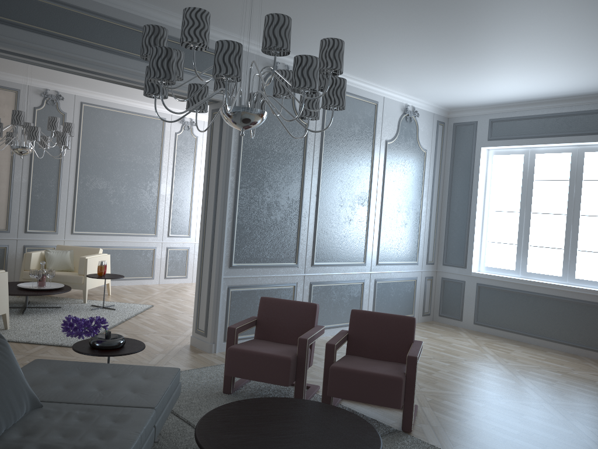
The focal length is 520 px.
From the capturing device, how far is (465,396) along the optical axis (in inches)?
152

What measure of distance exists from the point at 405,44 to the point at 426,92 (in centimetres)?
164

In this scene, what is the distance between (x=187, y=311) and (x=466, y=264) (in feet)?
11.4

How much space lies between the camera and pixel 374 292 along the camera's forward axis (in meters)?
5.94

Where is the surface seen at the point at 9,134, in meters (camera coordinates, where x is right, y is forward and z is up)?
(-3.21, 5.74, 0.90)

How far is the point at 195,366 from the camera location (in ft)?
13.5

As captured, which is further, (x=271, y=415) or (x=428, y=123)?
(x=428, y=123)

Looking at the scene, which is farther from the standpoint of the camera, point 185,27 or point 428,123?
point 428,123

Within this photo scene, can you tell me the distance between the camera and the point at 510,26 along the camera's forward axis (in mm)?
3771

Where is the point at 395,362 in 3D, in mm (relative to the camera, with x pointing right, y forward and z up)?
(644, 3471, -982)

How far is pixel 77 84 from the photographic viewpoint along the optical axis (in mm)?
6831

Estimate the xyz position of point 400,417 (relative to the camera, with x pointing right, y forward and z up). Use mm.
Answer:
(662, 3366, -1310)

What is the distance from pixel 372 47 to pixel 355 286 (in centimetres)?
257

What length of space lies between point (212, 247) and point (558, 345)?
3893 mm

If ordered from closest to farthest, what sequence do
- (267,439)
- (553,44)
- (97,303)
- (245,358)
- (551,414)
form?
(267,439) < (245,358) < (551,414) < (553,44) < (97,303)

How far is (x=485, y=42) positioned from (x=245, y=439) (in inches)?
137

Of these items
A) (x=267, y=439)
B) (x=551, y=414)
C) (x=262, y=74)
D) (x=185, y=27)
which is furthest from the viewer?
(x=551, y=414)

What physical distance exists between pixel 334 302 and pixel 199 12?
3.92m

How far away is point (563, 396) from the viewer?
13.3 ft

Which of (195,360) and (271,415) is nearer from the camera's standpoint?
(271,415)

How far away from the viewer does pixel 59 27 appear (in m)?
3.53

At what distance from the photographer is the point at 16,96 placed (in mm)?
6629

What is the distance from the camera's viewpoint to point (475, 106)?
250 inches
